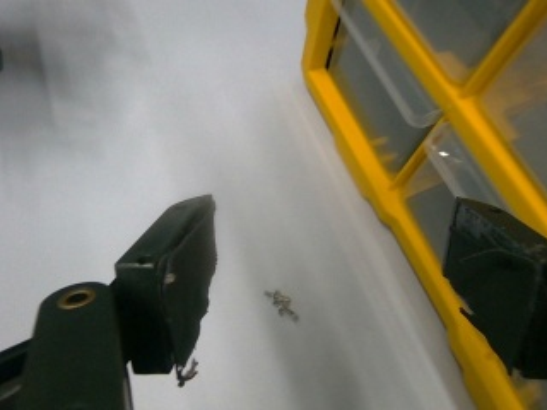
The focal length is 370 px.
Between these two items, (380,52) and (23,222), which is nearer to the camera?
(380,52)

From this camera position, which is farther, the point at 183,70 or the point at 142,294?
the point at 183,70

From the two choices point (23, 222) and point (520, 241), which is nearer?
point (520, 241)

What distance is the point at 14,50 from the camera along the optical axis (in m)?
0.323

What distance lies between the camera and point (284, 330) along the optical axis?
0.788 ft

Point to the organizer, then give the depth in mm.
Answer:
[447, 171], 189 mm

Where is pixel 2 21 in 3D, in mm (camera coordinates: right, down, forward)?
(-237, -161, 336)

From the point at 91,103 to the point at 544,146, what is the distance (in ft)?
1.014

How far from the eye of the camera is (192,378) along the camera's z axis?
0.225 m

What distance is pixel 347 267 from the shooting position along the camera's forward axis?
0.261 m

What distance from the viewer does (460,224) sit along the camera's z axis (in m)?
0.092

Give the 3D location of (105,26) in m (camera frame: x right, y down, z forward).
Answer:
(-0.152, -0.162, 0.343)

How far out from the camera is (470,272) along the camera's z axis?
0.287 ft

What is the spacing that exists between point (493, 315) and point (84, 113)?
0.313m

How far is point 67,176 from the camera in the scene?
0.276 m

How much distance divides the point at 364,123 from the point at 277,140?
0.233 feet

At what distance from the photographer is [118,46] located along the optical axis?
334 mm

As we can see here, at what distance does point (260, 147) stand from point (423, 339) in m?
0.184

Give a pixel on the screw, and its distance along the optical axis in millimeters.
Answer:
[281,306], 246 millimeters
